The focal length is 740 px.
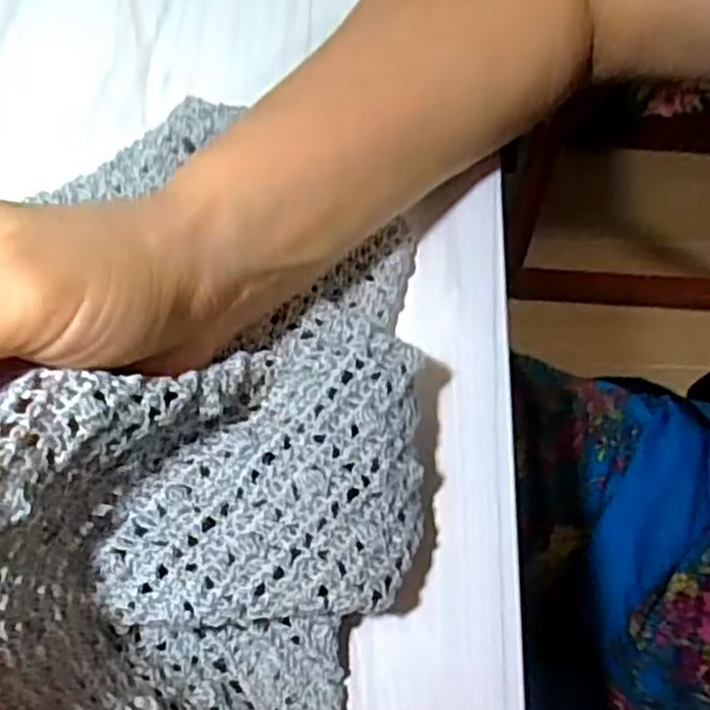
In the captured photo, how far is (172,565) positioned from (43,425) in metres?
0.06

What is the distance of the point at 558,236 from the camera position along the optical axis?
1277 mm

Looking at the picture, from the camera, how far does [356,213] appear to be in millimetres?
260

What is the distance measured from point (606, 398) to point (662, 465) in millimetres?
55

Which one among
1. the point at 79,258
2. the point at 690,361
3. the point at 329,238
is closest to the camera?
the point at 79,258

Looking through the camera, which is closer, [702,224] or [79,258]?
[79,258]

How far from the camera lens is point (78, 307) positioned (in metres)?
0.18

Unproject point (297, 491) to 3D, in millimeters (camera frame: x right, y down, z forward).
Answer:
(-17, 42, 221)

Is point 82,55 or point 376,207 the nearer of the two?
point 376,207

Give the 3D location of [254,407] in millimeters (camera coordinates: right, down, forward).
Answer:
(-32, 18, 240)

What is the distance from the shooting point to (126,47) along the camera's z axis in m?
0.37

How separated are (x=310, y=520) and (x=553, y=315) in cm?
108.6

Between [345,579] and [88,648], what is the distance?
0.08 meters

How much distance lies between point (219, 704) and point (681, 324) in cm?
118.2

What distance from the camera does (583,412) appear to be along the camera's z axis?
1.494 feet

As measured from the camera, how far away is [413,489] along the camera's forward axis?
23.9 cm

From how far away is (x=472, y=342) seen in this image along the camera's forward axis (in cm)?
29.9

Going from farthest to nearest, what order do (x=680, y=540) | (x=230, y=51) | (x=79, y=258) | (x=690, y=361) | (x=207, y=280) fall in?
(x=690, y=361), (x=680, y=540), (x=230, y=51), (x=207, y=280), (x=79, y=258)

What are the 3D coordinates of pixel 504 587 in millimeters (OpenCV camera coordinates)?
(52, 80, 246)

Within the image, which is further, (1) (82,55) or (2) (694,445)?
(2) (694,445)

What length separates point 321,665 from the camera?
221 mm

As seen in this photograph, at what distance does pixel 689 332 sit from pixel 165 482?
3.837 feet

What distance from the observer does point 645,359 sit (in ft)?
3.98
